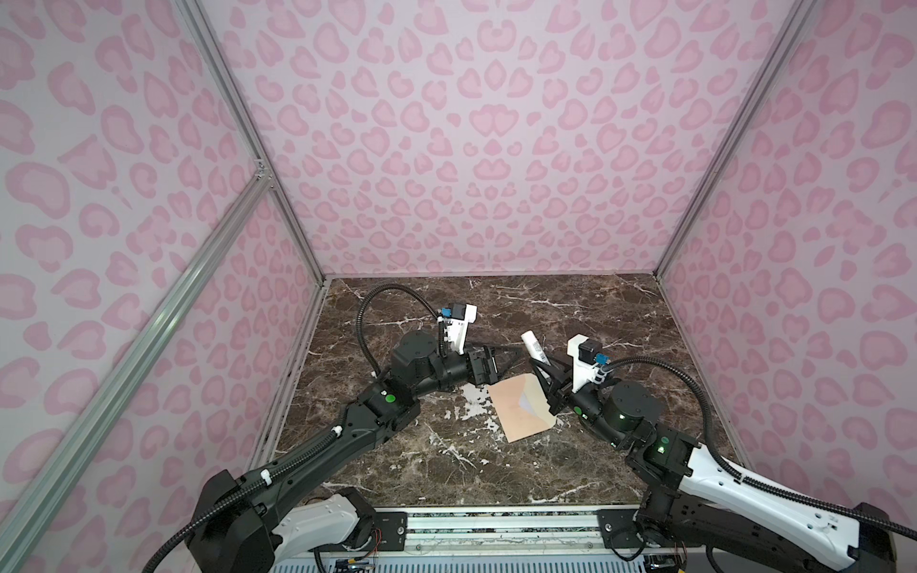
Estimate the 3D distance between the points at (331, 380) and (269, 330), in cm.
22.6
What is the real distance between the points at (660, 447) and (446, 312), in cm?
40.0
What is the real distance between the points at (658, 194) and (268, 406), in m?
1.26
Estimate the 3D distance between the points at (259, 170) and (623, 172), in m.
0.97
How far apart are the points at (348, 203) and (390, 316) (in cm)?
36.0
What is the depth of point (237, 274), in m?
0.87
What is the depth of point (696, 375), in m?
0.98
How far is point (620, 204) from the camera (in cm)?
107.0
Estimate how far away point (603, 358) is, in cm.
55.4
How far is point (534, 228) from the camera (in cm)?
113.2
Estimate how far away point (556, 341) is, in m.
1.06
